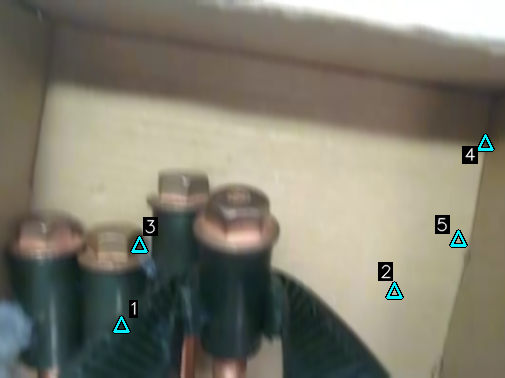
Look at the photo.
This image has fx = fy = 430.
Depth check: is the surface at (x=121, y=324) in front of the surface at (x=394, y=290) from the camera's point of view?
yep
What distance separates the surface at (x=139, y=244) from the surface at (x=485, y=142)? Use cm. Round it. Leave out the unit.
11
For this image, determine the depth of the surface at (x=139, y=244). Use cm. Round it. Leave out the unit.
13
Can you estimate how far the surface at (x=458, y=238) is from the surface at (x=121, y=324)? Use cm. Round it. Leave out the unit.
11
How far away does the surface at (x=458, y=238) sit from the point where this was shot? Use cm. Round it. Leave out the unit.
14
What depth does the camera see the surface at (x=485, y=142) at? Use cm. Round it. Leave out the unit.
14
